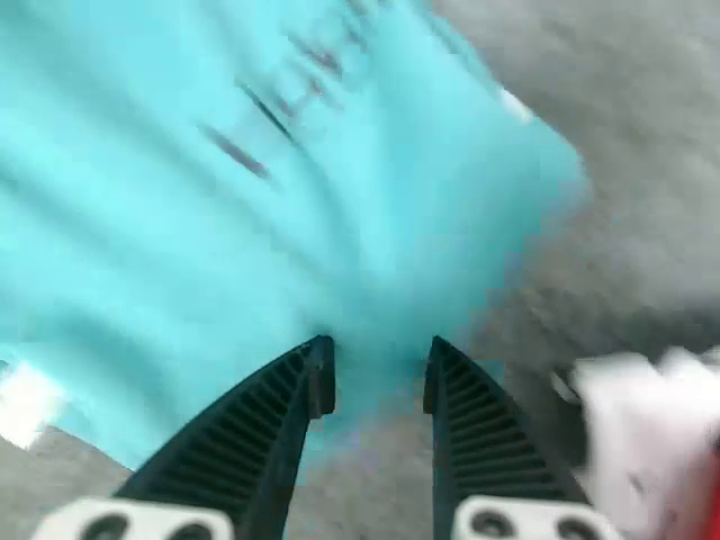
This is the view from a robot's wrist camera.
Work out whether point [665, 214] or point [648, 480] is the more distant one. Of point [665, 214] and point [648, 480], the camera is farther from point [665, 214].
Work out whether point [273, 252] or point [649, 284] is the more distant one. Of point [273, 252] and point [649, 284], the camera is farther from point [649, 284].
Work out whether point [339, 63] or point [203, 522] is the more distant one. Of point [339, 63] and point [203, 522], the camera is farther from point [339, 63].
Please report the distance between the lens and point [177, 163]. In this image, the depth of point [177, 163] is roughly 135 millimeters.
